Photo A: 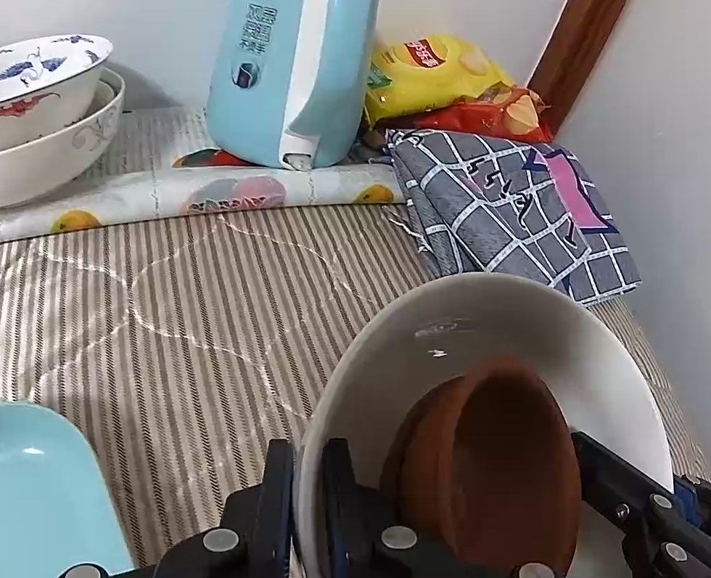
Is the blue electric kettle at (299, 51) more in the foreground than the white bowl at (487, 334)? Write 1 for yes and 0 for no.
0

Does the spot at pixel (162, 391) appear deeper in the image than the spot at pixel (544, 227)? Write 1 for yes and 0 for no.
0

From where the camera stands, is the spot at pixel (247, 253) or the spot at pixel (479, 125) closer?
The spot at pixel (247, 253), I think.

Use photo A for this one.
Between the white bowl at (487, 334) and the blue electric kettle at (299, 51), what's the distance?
About 27.0 cm, straight-line.

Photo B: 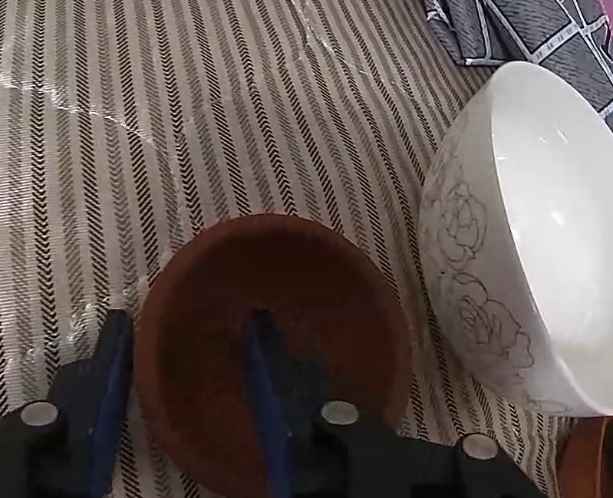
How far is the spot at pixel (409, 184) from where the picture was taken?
18.5 cm or so.

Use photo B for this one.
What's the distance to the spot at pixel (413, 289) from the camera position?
The depth is 16.9 cm.

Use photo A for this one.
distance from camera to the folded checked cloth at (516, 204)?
The folded checked cloth at (516, 204) sits about 40.0 cm away.

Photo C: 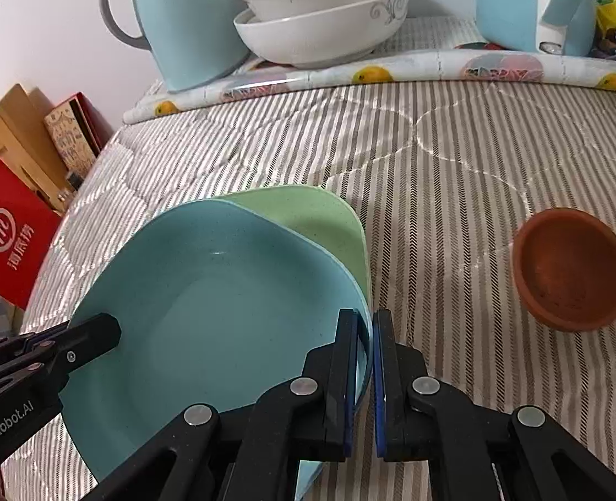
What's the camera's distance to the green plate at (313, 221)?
It's roughly 19.0 cm from the lens.

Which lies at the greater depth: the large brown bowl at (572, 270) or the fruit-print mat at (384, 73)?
The fruit-print mat, I'd say.

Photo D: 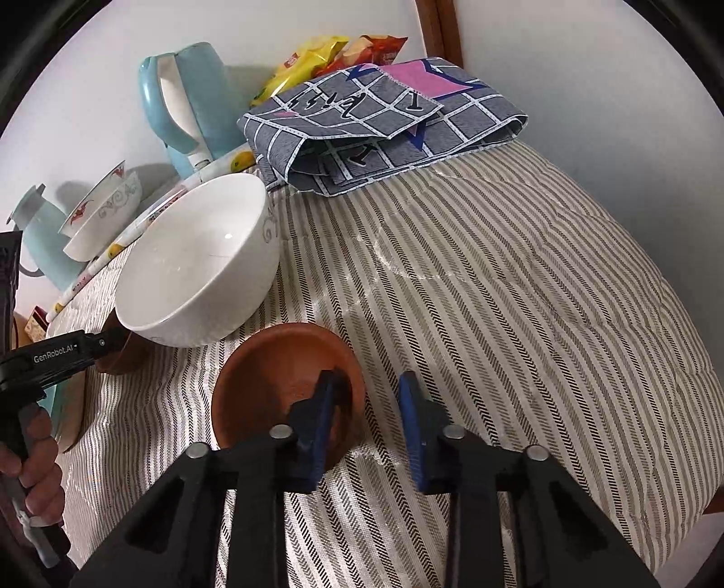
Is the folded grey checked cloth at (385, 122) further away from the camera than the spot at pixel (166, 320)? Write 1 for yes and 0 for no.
1

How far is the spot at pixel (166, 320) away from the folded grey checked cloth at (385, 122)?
About 23.8 cm, straight-line.

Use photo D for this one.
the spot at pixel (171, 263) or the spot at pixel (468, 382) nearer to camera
The spot at pixel (468, 382), it seems.

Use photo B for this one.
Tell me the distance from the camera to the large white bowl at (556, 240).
About 18.4 cm from the camera.

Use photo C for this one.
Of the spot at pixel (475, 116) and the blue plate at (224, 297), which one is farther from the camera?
Looks like the spot at pixel (475, 116).

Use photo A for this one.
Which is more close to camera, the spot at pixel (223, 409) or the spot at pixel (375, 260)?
The spot at pixel (223, 409), I think.

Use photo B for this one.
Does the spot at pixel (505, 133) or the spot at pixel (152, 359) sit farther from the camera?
That would be the spot at pixel (505, 133).

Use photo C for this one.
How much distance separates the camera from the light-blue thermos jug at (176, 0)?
Roughly 29.2 cm.

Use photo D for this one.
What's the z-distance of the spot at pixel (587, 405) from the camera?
Looks like 9.9 cm.

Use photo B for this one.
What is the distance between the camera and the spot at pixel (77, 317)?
Close to 11.8 cm.

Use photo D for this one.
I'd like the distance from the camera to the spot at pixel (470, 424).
Looks like 11.1 cm.

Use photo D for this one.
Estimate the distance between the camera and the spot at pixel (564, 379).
Looks like 10.9 cm.

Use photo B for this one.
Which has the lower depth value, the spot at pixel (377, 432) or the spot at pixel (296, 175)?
The spot at pixel (377, 432) is the nearer one.

